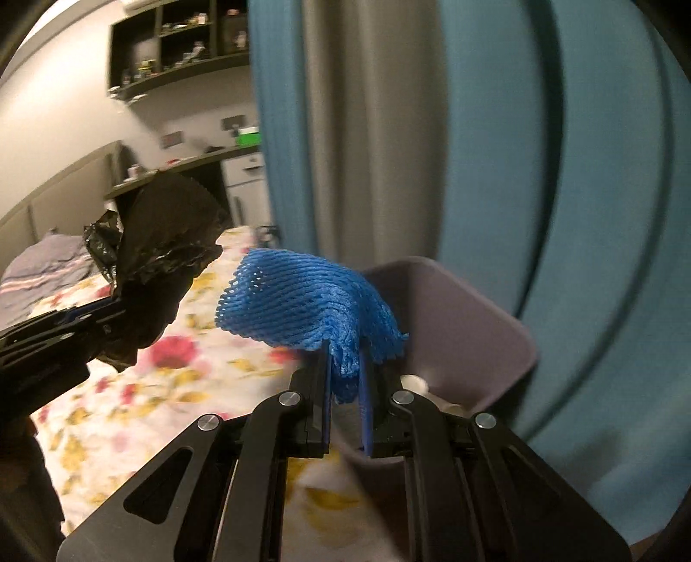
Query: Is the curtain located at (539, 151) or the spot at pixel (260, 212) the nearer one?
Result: curtain located at (539, 151)
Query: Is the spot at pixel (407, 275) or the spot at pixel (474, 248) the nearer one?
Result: spot at pixel (474, 248)
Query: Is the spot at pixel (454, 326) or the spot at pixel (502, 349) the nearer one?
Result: spot at pixel (502, 349)
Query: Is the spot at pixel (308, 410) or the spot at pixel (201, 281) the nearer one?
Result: spot at pixel (308, 410)
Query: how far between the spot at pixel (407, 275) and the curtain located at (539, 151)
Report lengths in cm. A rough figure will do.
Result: 25
